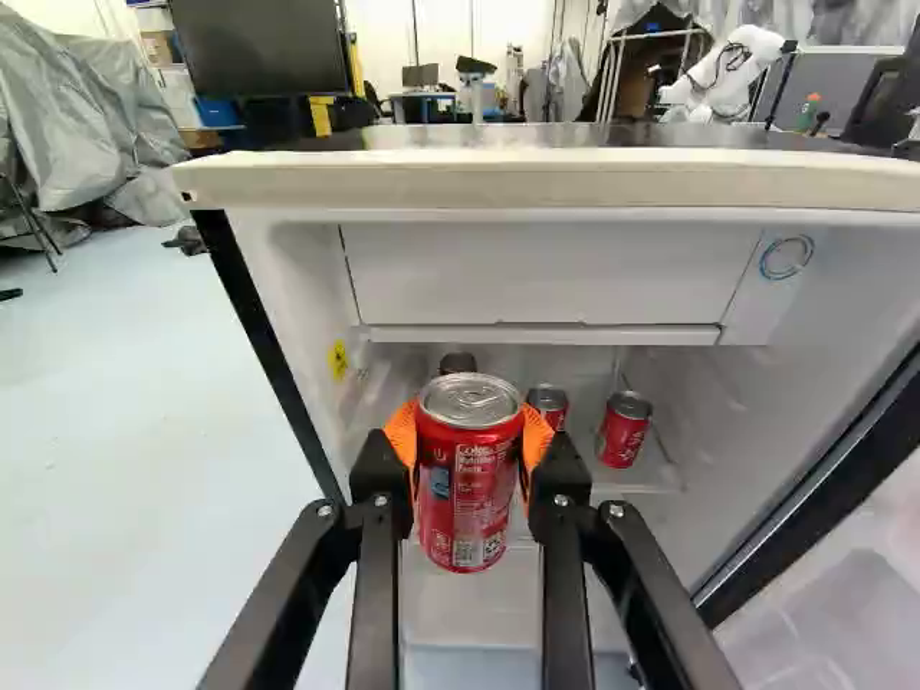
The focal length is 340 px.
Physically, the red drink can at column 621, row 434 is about 4.2 inches in length.
